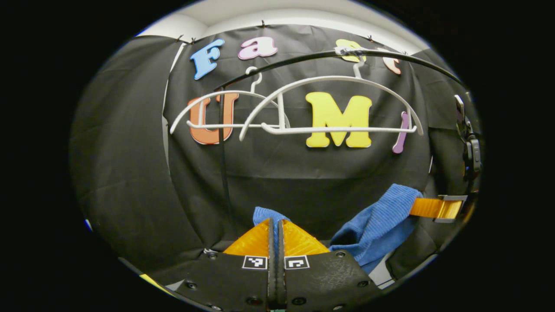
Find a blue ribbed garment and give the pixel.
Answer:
[377,223]

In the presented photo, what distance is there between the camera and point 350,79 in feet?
0.536

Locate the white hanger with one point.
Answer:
(334, 106)

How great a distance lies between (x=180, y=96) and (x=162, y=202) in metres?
0.705

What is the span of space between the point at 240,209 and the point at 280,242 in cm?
67.0

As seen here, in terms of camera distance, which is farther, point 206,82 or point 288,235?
point 206,82

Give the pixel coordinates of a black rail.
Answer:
[390,55]

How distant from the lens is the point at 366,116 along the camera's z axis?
52.4cm

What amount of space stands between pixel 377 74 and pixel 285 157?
73.6cm

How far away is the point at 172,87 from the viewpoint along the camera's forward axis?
54.6 cm

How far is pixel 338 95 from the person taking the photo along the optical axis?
1.760 ft

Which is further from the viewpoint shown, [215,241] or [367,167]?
[215,241]

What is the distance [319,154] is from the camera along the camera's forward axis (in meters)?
0.595

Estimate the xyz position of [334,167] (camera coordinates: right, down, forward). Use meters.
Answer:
(0.261, 0.043, 0.602)

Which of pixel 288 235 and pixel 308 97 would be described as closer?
pixel 288 235

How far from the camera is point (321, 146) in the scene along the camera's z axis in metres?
0.586

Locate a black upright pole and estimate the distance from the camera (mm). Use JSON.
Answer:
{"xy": [223, 164], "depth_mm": 488}

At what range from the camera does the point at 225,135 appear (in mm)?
617

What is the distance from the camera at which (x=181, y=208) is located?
678 mm

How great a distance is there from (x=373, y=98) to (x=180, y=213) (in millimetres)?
1333

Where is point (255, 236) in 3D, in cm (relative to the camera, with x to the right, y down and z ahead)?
(-1.8, 7.4, 9.9)
